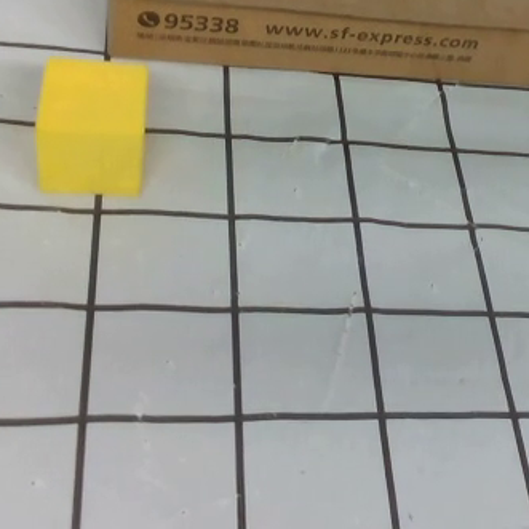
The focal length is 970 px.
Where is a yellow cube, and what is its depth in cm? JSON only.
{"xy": [91, 109], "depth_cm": 34.3}
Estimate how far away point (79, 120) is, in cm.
33.9
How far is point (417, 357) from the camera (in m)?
0.352
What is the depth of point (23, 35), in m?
0.405
